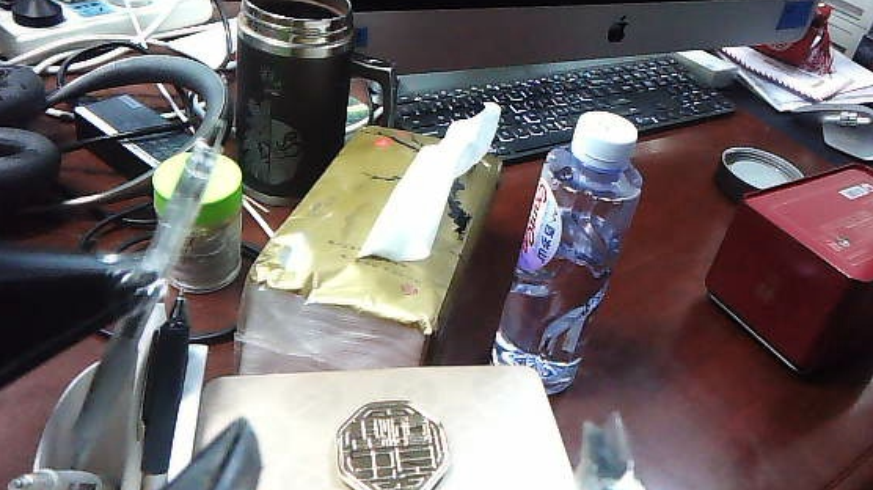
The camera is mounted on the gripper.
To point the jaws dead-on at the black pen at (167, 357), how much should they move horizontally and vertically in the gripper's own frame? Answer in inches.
Move 4.7in to the left and 5.3in down.

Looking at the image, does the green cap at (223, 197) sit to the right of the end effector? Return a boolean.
false

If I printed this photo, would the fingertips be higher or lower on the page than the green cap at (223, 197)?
The fingertips are lower in the photo.

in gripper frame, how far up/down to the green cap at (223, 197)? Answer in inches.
Move the gripper 6.3in down.

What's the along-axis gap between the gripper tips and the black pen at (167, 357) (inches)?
Approximately 5.4in.

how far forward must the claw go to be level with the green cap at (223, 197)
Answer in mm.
Around 290mm to go.

